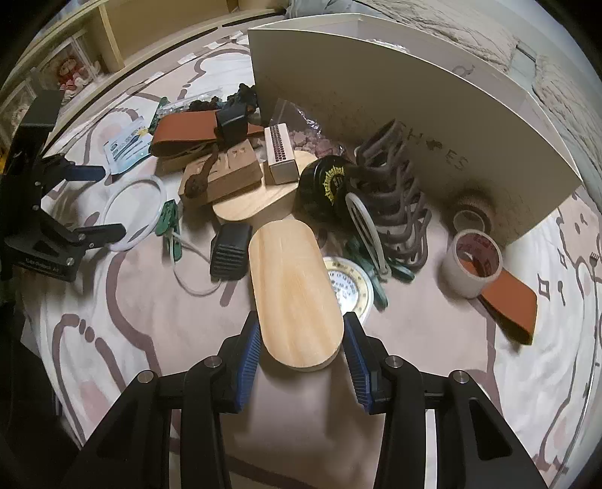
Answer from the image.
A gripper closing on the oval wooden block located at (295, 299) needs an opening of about 38 millimetres.
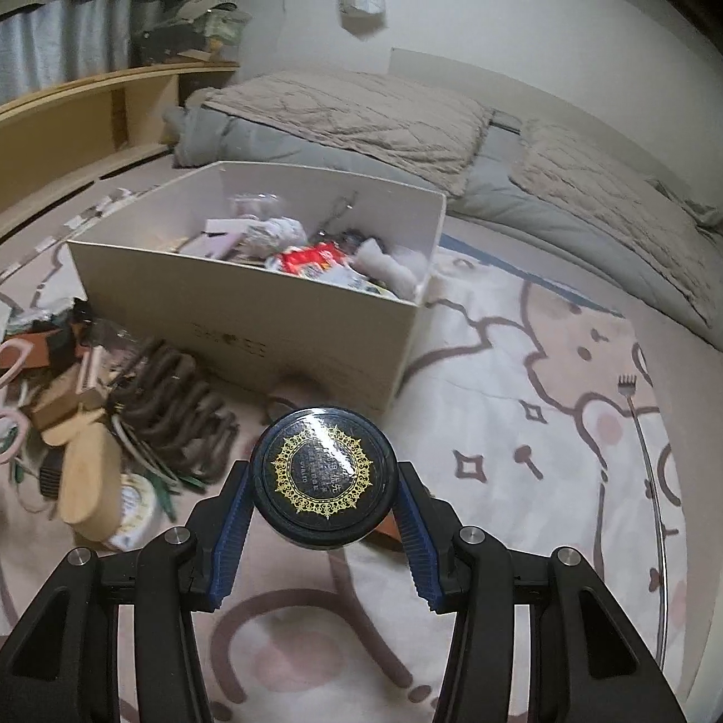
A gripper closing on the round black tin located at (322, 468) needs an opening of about 46 millimetres.
